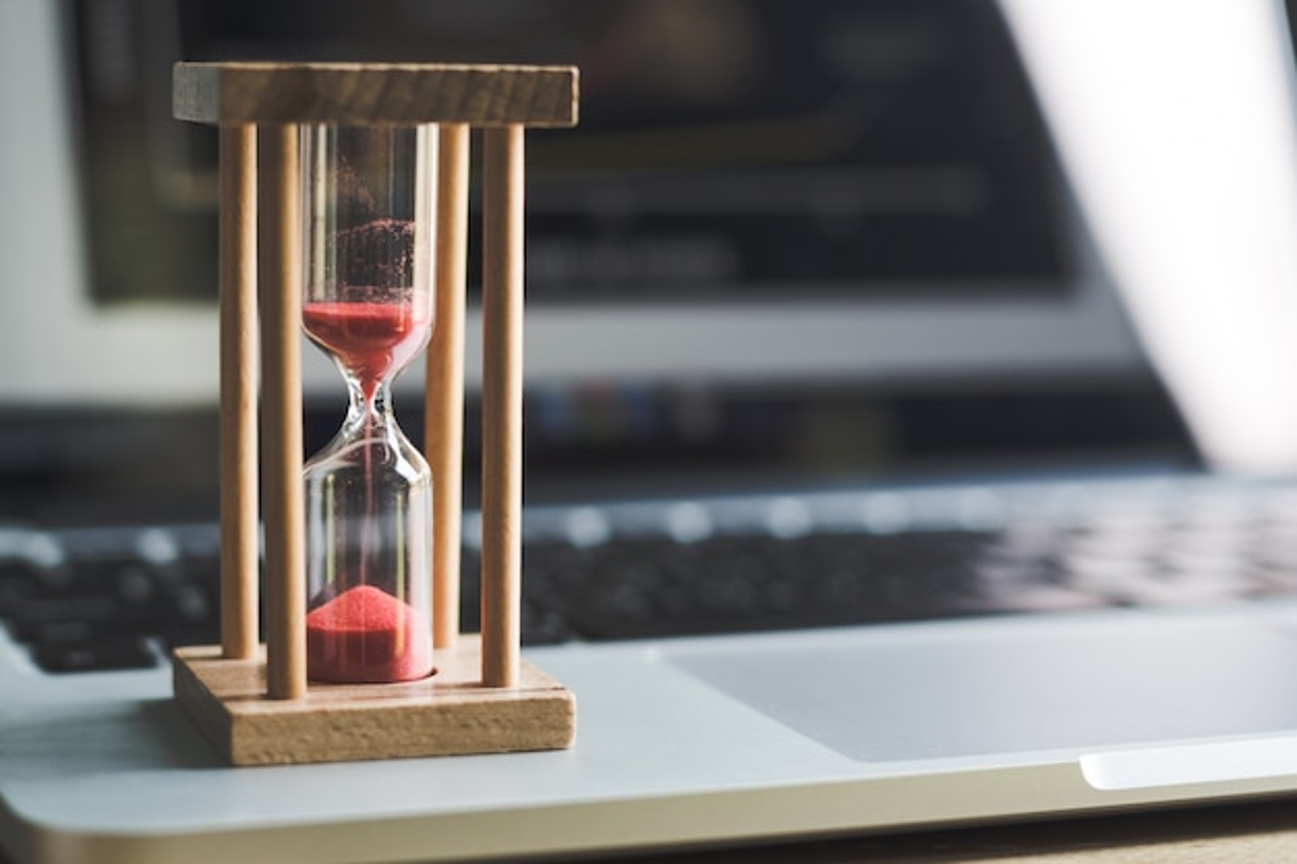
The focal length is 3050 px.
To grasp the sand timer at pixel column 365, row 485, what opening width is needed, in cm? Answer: roughly 4.4 centimeters
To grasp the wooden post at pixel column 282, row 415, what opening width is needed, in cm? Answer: roughly 0.5 centimeters
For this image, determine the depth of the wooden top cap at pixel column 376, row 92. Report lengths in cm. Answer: roughly 43.3 centimeters
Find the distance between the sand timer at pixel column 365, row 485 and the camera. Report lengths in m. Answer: roughly 0.461 meters
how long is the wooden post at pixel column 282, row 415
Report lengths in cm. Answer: roughly 8.1 centimeters
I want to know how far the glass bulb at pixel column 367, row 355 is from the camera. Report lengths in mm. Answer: roughly 452 millimeters
